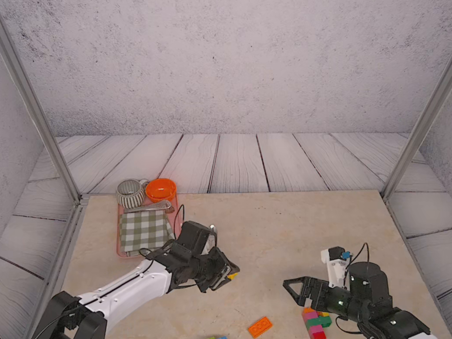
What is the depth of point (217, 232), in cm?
111.8
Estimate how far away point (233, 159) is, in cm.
116.1
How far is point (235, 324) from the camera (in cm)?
91.4
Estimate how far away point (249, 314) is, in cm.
93.1
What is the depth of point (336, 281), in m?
0.724
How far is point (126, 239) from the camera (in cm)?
109.0
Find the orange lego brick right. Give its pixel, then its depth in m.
(259, 327), 0.902 m
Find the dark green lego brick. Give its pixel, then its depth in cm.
(321, 320), 89.1 cm
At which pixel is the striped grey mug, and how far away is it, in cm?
(128, 191), 122.7 cm
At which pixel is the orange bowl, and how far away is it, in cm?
(159, 190), 120.6 cm
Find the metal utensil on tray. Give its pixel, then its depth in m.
(165, 206), 1.139 m
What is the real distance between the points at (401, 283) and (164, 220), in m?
0.776
